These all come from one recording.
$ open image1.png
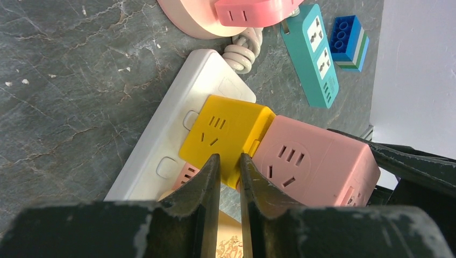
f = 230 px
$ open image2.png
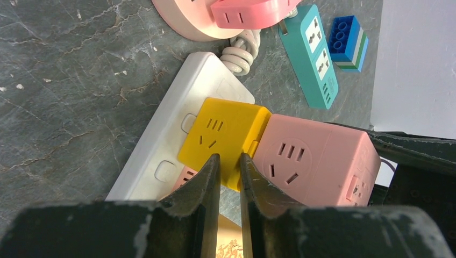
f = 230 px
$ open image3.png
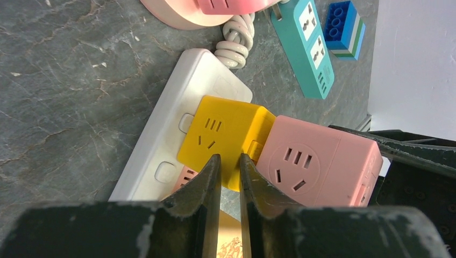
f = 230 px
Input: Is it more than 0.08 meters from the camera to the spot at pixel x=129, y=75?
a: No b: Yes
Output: b
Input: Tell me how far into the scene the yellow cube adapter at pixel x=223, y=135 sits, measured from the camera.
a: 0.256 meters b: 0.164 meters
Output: b
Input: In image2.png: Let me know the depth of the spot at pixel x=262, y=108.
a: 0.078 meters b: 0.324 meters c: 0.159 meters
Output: c
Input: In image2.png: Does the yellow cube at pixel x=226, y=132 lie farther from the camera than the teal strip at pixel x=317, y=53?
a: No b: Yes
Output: a
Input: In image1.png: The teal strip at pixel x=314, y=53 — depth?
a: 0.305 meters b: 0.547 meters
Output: a
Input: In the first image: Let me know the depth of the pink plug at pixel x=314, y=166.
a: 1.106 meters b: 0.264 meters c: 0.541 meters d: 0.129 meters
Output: d
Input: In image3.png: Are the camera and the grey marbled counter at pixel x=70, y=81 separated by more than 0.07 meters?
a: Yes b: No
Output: a
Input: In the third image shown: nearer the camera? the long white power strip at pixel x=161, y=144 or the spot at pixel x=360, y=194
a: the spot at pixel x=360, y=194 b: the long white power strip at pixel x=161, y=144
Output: a
